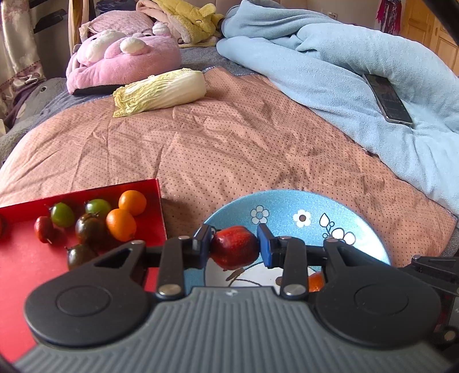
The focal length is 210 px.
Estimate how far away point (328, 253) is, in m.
0.083
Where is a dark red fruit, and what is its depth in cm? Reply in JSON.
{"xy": [234, 250], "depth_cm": 12.6}
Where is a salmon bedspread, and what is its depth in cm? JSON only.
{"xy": [229, 143], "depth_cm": 32.7}
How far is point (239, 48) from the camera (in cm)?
59.5
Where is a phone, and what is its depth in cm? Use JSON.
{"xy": [387, 97], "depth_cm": 35.0}
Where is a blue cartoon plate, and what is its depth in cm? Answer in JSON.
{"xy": [290, 207], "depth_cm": 24.1}
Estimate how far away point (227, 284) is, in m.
0.182
